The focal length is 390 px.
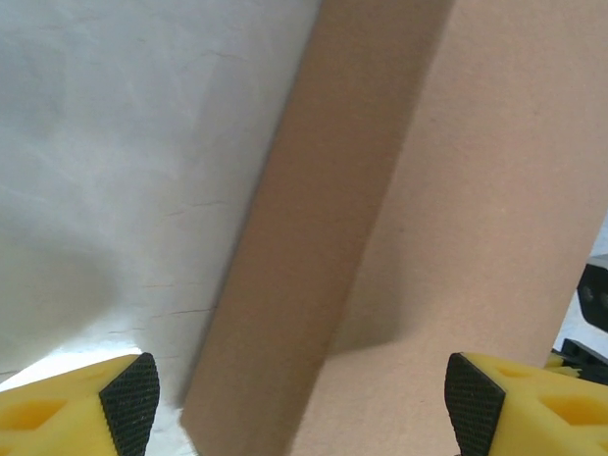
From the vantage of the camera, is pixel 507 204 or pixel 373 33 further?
pixel 507 204

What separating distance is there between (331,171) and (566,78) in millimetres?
85

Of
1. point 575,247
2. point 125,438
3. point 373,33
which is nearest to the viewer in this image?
point 125,438

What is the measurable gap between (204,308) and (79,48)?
7.7cm

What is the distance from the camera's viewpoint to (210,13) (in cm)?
9.9

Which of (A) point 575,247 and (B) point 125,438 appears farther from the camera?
(A) point 575,247

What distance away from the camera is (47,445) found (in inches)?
2.23

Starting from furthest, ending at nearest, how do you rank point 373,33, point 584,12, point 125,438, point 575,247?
point 575,247 → point 584,12 → point 373,33 → point 125,438

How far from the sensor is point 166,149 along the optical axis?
0.333 ft

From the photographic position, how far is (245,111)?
11.3cm

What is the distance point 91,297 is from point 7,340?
0.065 ft

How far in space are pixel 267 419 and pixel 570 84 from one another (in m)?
0.14

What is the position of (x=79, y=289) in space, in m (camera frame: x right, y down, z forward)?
(-0.057, 0.016, 0.097)

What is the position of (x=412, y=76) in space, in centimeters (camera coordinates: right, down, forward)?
(2.5, -3.4, 8.8)

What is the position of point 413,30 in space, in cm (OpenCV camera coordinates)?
(2.6, -4.6, 9.0)

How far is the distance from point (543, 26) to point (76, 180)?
130 mm

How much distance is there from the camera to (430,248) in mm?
105

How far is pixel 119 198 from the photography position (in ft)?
0.32

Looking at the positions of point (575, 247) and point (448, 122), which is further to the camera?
point (575, 247)

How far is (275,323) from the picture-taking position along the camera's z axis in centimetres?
10.4

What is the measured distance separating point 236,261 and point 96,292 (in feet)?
0.13

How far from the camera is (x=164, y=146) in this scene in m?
0.10

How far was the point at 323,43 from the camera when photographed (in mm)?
112
